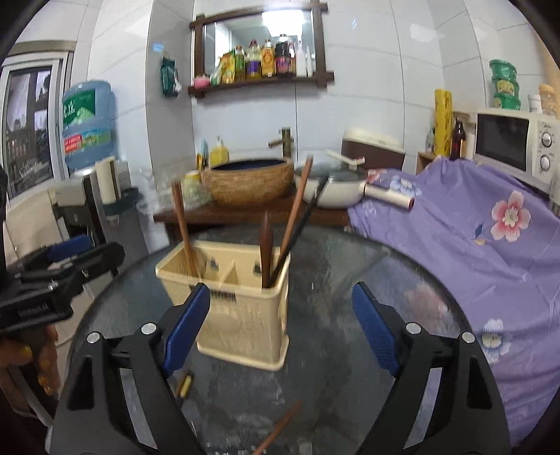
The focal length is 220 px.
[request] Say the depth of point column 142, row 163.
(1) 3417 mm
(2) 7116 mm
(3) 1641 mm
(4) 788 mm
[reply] 4
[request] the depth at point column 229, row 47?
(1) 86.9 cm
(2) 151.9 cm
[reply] 1
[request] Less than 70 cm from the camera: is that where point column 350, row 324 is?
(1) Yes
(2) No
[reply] 1
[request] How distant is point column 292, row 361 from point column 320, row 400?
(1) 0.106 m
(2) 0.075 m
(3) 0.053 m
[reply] 2
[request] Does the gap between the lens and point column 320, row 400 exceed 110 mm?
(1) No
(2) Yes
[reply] 2
